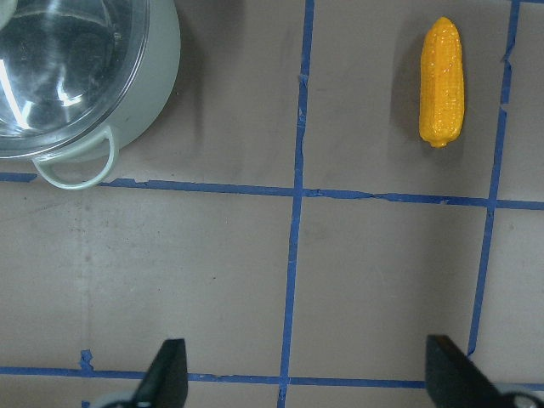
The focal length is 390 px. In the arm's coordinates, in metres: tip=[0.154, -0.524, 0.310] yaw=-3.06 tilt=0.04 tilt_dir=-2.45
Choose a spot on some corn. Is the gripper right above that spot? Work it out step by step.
Corn: pixel (442, 81)
Spot straight below the gripper: (276, 235)
Gap right in the image ≈ 0.175 m
Gap up in the image ≈ 0.166 m
Image right, in the arm's axes = (cos(yaw), sin(yaw)) = (cos(-3.06), sin(-3.06)) = (-0.997, -0.082)
Image up, in the arm's axes = (-sin(yaw), cos(yaw)) = (0.082, -0.997)
Move = gap right * image right + gap up * image up = 0.175 * (-0.997, -0.082) + 0.166 * (0.082, -0.997) = (-0.161, -0.180) m
New position = tip + move = (0.154, -0.524) + (-0.161, -0.180) = (-0.007, -0.704) m
Length of the move = sqrt((-0.161)^2 + (-0.180)^2) = 0.241 m
Lined up (within 0.02 m)? 0.241 >= 0.02, so no
